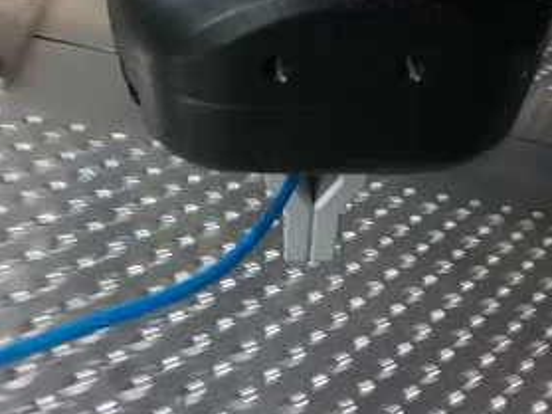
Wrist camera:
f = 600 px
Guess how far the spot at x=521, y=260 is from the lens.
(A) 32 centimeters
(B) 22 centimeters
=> A
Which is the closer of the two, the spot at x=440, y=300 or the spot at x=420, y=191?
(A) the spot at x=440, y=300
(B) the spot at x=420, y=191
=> A
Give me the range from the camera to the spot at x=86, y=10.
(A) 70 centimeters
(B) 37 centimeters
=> B
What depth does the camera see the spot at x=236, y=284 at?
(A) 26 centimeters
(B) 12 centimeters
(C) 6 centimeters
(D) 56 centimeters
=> A
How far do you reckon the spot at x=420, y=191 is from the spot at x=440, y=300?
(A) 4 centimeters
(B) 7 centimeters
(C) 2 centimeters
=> B
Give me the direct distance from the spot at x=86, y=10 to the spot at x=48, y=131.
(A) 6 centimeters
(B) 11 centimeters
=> B
